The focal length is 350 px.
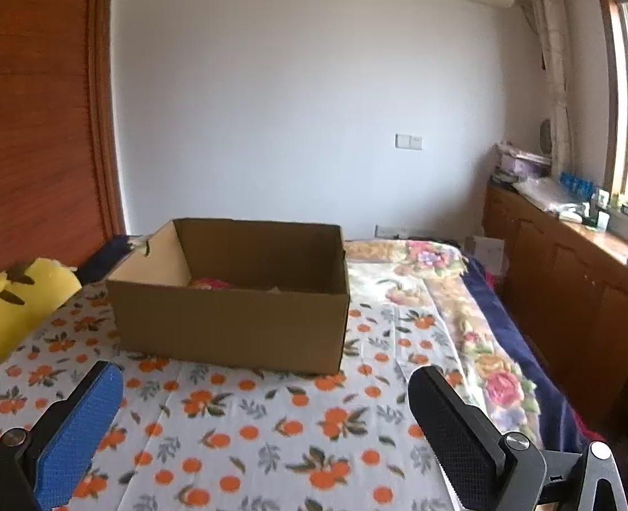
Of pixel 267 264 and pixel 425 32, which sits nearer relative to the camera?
pixel 267 264

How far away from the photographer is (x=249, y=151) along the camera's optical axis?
81.57 inches

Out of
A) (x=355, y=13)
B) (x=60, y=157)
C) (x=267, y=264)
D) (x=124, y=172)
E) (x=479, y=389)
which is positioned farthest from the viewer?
(x=124, y=172)

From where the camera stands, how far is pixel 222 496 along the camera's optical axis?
257 millimetres

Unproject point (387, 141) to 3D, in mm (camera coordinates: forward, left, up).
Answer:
(2025, -469, 700)

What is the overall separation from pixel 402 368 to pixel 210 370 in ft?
0.84

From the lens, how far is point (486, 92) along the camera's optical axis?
1855 mm

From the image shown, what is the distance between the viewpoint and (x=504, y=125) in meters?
1.93

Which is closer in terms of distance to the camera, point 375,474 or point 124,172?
point 375,474

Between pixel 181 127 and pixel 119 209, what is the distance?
2.392 ft

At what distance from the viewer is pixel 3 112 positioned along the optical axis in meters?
0.59

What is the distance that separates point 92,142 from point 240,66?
1144 millimetres

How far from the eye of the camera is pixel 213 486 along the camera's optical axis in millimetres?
266

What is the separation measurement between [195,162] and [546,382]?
217.0cm

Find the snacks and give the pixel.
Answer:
(213,282)

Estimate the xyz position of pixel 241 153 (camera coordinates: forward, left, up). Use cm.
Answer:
(207.8, 44.2, 64.6)

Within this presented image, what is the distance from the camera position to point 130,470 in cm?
26.1

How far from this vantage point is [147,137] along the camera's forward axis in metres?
2.02
